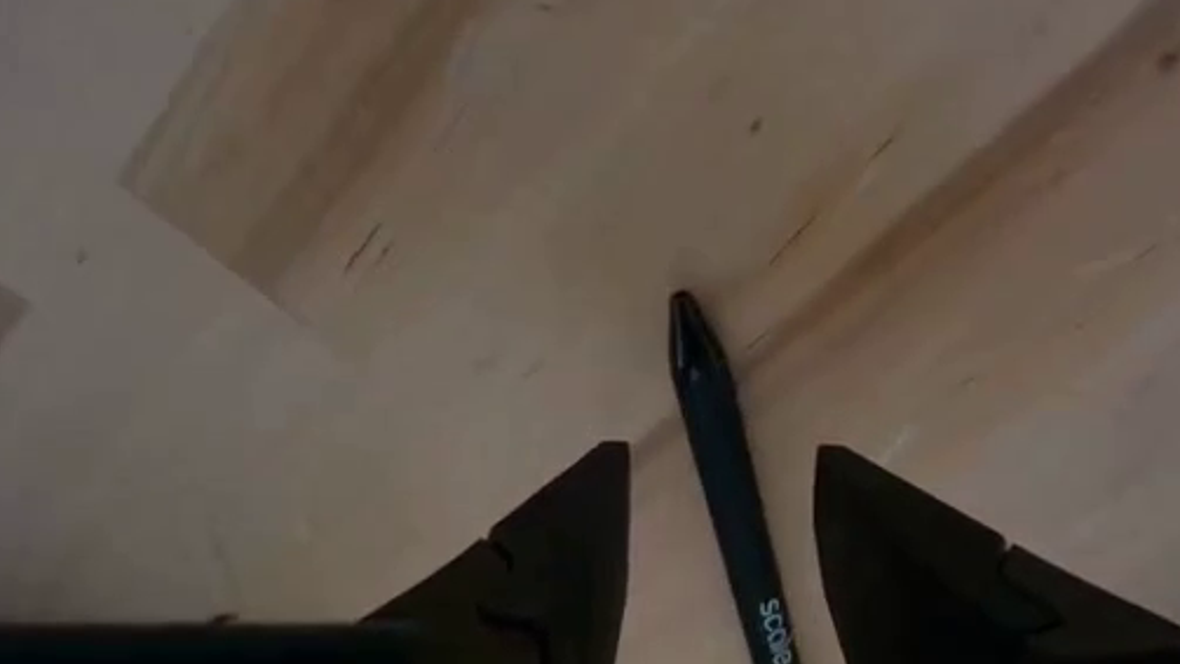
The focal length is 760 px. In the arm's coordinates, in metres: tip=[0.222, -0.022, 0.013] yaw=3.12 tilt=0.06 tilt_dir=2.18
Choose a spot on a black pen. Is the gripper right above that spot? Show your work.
Black pen: at (733, 519)
Where the gripper would land: (716, 410)
Offset right in the image: about 0.004 m
Offset up in the image: about -0.024 m
Image right, in the arm's axes = (cos(yaw), sin(yaw)) = (cos(3.12), sin(3.12)) = (-1.000, 0.022)
Image up, in the arm's axes = (-sin(yaw), cos(yaw)) = (-0.022, -1.000)
Move = offset right * image right + offset up * image up = 0.004 * (-1.000, 0.022) + (-0.024) * (-0.022, -1.000) = (-0.003, 0.024) m
New position = tip + move = (0.222, -0.022) + (-0.003, 0.024) = (0.219, 0.002) m
Length of the move = sqrt((-0.003)^2 + 0.024^2) = 0.024 m
Lined up (within 0.02 m)? 0.024 >= 0.02, so no
